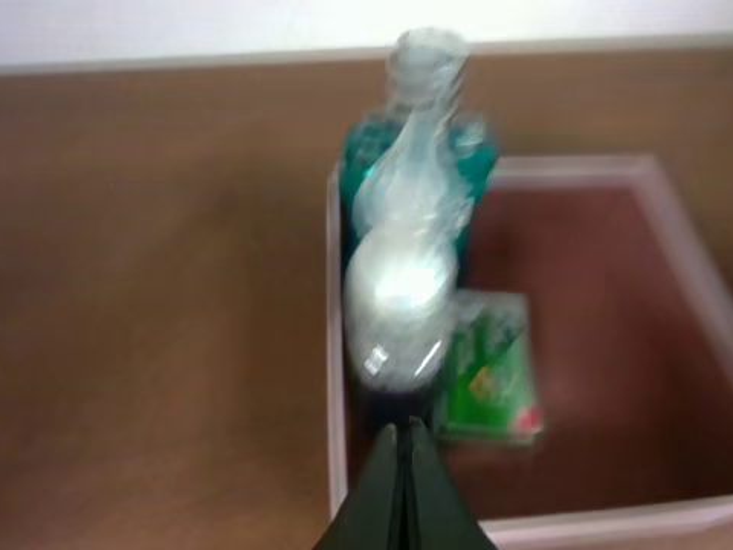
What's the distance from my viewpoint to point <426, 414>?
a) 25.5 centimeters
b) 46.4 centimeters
a) 25.5 centimeters

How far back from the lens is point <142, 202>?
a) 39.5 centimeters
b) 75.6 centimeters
a) 39.5 centimeters

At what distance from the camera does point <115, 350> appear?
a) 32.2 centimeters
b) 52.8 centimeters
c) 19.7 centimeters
a) 32.2 centimeters

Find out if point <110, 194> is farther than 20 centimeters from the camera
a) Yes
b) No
a) Yes

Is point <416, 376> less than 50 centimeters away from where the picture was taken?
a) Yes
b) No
a) Yes

